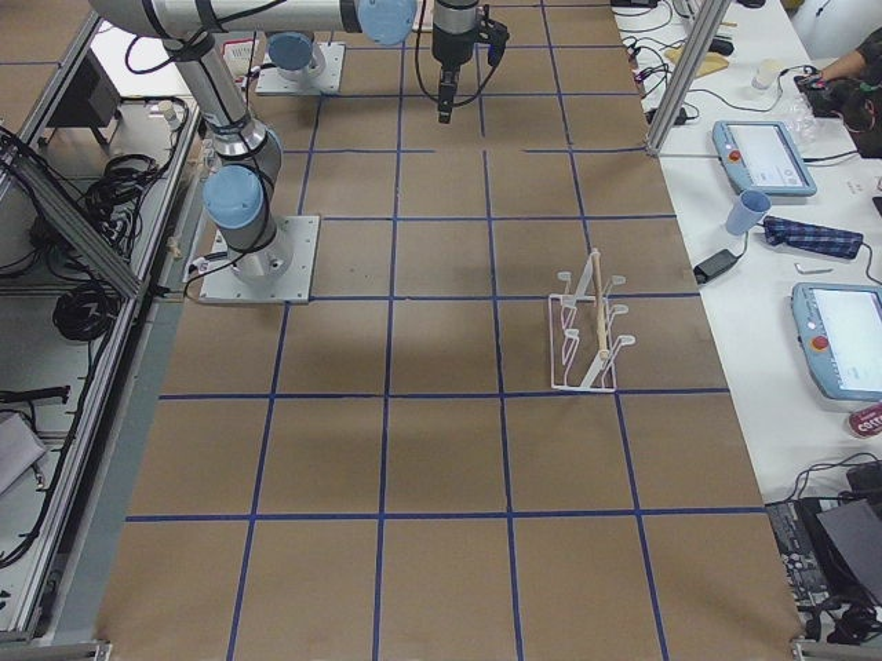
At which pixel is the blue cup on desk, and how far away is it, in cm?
(753, 204), 131.2 cm
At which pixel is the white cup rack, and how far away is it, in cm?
(585, 347), 110.8 cm
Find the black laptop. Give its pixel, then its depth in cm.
(830, 548), 90.4 cm
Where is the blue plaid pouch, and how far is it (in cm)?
(802, 237), 131.0 cm
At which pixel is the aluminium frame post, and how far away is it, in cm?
(704, 30), 110.7 cm
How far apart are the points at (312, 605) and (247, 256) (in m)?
0.718
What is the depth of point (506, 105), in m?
1.509
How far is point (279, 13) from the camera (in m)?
0.696
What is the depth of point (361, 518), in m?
0.943
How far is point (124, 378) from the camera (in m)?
1.948
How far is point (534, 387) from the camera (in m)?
1.065
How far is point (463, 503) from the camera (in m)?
0.954
